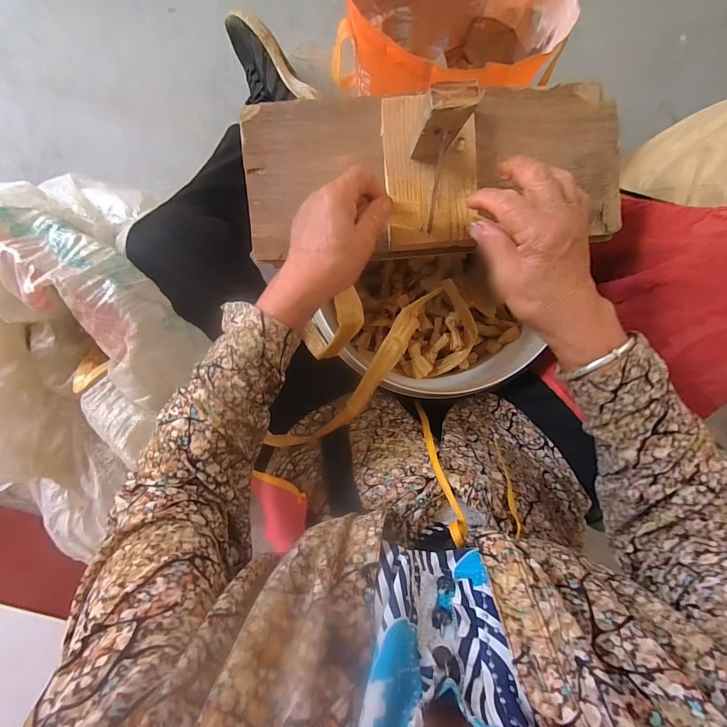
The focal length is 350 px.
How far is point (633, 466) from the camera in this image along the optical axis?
27.9 centimetres

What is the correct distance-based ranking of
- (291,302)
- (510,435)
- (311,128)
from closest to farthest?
(291,302)
(311,128)
(510,435)

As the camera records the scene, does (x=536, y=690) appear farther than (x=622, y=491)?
No

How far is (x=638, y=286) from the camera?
0.384 metres

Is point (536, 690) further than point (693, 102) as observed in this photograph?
No

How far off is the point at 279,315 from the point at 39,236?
301mm

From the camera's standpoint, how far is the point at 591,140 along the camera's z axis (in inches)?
14.54

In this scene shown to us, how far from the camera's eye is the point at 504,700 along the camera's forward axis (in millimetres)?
177

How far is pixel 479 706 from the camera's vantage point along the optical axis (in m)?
0.173

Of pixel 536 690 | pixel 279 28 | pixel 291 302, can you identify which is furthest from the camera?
pixel 279 28

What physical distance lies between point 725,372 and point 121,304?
0.567 metres

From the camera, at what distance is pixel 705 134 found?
43.0 cm

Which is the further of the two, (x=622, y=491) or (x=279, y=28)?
(x=279, y=28)

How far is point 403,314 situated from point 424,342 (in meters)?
0.106

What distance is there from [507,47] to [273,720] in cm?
79.9

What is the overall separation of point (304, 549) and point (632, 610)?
0.219 m

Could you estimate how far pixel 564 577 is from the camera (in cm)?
23.1

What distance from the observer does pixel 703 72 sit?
706 millimetres

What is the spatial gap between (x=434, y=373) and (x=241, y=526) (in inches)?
12.37

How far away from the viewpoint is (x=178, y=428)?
273mm

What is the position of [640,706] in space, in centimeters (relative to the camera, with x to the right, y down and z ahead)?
(13.0, 16.0, 16.5)

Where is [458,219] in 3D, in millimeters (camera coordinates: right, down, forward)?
(95, -143, 353)

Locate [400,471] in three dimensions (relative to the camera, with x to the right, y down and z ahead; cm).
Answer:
(3.5, 10.2, 33.4)
